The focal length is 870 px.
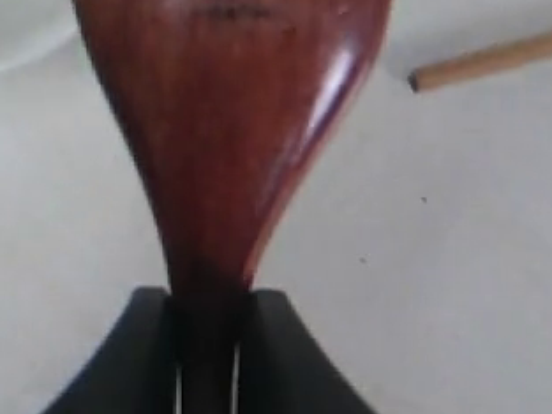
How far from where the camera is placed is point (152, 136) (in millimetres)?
114

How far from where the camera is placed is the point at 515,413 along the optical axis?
0.293 m

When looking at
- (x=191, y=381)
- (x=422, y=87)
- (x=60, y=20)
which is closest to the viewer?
(x=191, y=381)

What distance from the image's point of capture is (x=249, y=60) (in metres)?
0.109

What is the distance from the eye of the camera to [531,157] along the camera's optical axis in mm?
275

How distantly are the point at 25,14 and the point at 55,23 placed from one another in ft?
0.069

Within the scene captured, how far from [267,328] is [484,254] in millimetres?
189

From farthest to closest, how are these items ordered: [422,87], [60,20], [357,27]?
1. [422,87]
2. [60,20]
3. [357,27]

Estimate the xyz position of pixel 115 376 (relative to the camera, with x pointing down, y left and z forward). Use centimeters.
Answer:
(1.7, 1.7, 9.0)

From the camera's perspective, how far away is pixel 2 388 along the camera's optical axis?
0.282m

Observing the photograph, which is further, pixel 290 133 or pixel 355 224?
pixel 355 224

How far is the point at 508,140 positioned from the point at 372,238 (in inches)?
2.00

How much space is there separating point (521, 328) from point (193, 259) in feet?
0.633

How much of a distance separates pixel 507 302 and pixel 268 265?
2.95 inches

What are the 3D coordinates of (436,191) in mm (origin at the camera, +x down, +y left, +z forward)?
(-5, -49, 276)

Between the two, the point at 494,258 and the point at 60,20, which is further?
the point at 494,258

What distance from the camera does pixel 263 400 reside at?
0.089m

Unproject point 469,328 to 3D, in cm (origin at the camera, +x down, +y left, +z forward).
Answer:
(3.8, -6.0, 28.7)

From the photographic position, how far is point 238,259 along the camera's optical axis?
118 millimetres

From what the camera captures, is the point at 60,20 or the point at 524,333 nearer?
the point at 60,20

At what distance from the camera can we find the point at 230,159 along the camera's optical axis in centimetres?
11.3

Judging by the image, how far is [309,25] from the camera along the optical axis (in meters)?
0.109
